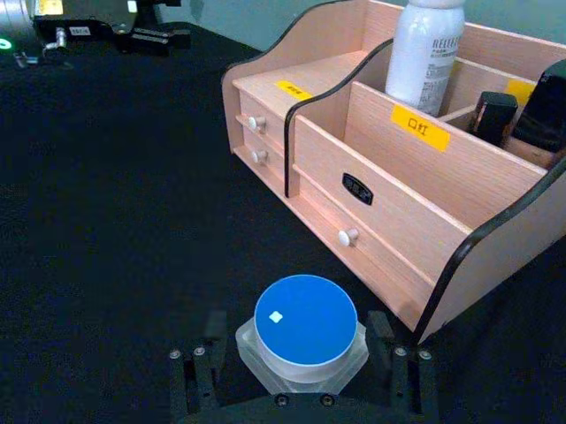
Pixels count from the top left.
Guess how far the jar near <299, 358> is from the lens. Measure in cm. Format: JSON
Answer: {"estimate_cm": 15.9}
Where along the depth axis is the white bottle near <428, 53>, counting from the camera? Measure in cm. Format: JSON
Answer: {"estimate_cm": 23.4}
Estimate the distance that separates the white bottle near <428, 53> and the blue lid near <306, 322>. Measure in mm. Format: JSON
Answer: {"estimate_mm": 195}
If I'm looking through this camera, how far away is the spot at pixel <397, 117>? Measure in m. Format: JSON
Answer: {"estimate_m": 0.257}
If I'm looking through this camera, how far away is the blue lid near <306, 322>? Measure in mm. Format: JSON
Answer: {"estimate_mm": 172}
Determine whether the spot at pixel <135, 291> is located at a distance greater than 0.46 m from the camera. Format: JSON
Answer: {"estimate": false}
